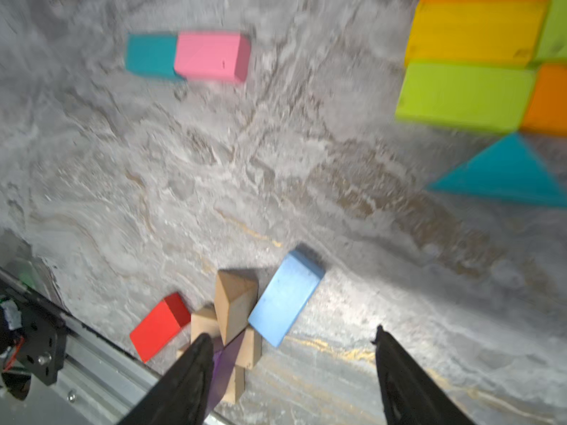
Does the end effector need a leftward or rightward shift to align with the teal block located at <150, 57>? left
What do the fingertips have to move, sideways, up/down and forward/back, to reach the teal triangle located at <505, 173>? right: 10.1 cm, up: 5.0 cm, forward: 5.0 cm
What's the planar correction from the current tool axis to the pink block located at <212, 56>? left: 6.7 cm, up: 10.4 cm
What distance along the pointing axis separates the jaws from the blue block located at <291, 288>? 6.6 cm
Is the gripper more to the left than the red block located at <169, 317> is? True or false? false
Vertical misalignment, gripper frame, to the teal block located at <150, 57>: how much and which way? up: 10.5 cm
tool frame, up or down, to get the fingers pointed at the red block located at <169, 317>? down
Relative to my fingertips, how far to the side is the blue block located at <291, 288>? left: 0.5 cm
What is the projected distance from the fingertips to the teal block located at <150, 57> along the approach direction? 17.8 cm
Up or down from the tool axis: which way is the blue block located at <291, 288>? down
